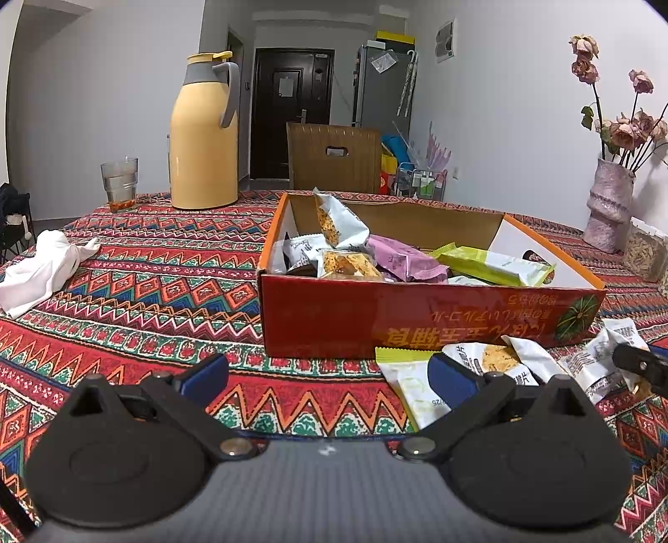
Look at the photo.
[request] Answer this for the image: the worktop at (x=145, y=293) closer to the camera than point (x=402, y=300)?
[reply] No
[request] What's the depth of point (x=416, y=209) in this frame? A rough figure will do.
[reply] About 41 cm
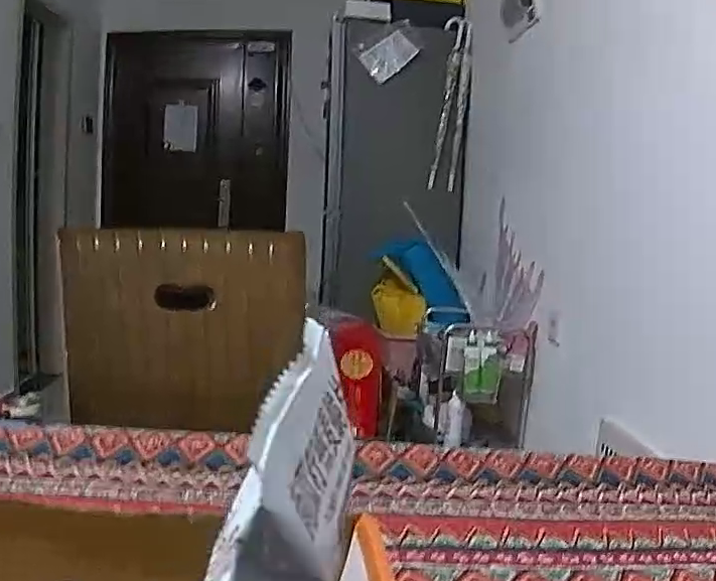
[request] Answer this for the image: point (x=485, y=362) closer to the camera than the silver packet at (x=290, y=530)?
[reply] No
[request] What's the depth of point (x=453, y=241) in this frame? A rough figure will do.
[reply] About 311 cm
